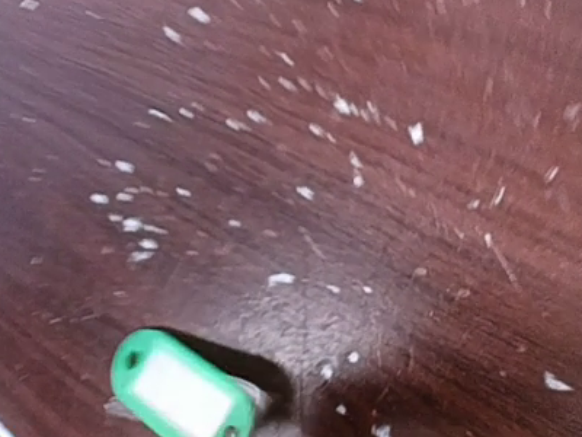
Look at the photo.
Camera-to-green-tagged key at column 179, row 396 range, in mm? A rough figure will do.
116 millimeters.
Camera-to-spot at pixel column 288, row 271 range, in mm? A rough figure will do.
116 millimeters.
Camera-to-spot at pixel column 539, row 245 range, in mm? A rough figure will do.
96 millimeters.
